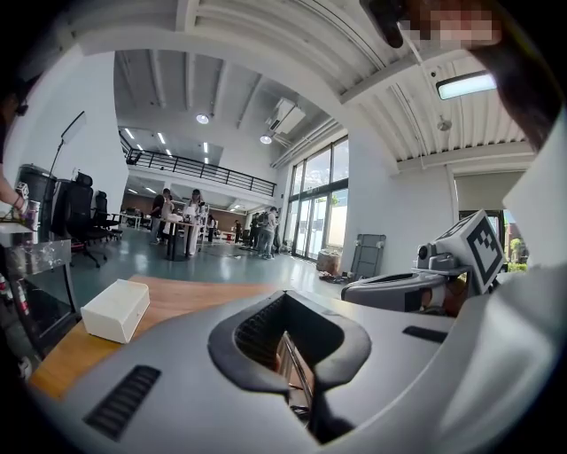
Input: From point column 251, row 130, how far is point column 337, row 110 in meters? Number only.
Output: 6.33
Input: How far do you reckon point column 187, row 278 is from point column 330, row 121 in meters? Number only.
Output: 5.88
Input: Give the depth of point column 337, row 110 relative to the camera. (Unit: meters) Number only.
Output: 1.30
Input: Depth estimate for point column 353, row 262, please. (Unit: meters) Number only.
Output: 2.92
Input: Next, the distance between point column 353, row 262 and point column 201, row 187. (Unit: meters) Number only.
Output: 6.55
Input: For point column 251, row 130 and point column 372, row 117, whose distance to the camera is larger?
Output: point column 251, row 130
